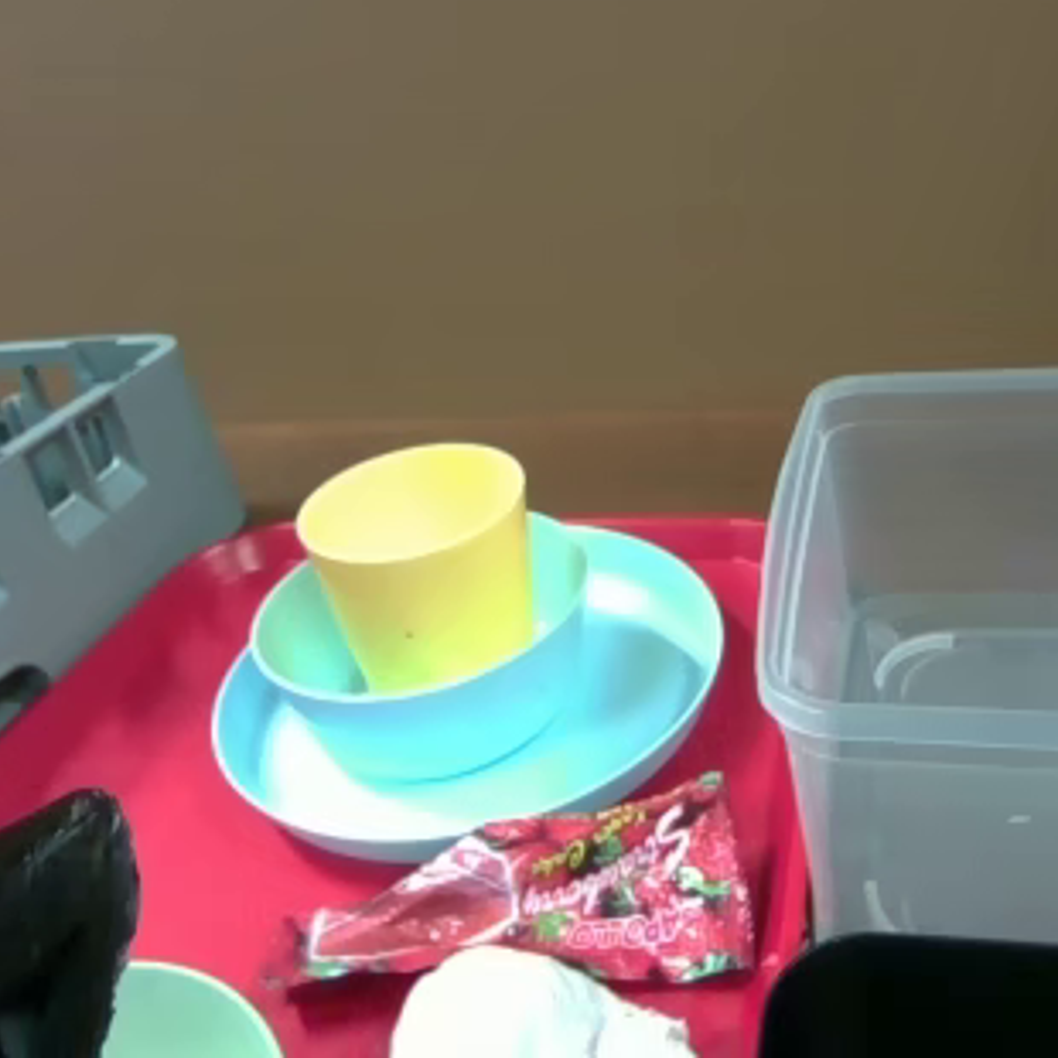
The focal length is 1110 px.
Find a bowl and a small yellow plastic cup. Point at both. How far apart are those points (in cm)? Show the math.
Bowl: at (438, 732), depth ≈ 34.6 cm
Small yellow plastic cup: at (414, 540), depth ≈ 35.5 cm
Gap in the image plane ≈ 6.0 cm
Depth gap = 35.5 − 34.6 = 0.9 cm
Total distance = √(gap in the image plane² + depth gap²) = √(6.0² + 0.9²) = 6.1 cm
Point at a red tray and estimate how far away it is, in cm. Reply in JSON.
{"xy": [117, 728], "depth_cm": 41.9}
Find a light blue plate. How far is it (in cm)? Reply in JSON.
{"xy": [383, 820], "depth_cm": 34.8}
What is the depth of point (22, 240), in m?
0.681
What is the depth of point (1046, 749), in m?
0.222
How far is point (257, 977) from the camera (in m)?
0.310
